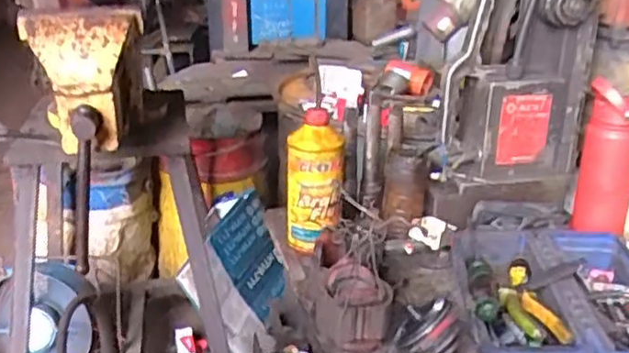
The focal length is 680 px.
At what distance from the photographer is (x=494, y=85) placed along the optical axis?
103.9 cm

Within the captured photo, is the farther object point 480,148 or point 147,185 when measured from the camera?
point 147,185

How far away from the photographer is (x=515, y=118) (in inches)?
42.24

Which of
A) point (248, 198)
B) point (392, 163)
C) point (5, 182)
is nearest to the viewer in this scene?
point (392, 163)

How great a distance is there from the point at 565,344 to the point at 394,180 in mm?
391

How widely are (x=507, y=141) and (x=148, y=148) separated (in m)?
0.560

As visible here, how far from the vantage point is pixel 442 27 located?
43.70 inches

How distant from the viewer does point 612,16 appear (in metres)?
1.121

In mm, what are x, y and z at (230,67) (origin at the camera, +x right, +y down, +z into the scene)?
(-258, -337, 2085)

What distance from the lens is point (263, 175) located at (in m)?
1.429

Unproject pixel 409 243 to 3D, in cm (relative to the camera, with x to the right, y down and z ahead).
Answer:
(14.6, 10.3, 104.3)

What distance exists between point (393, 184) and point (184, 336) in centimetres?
53.5

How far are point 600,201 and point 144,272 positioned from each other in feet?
3.047

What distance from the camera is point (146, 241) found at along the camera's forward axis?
1.453m

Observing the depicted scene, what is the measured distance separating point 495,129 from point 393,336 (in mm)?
401

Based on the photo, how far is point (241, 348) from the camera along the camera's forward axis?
122.5 cm

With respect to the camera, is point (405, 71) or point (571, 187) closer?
point (571, 187)

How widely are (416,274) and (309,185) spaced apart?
208mm

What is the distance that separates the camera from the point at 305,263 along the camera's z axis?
1.043 meters

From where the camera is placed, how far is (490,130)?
1047 millimetres

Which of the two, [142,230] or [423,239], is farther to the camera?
[142,230]

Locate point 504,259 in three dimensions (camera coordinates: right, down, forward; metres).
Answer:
(0.263, 0.114, 0.935)

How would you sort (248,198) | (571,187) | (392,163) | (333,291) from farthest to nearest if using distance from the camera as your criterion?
(248,198) > (571,187) > (392,163) > (333,291)
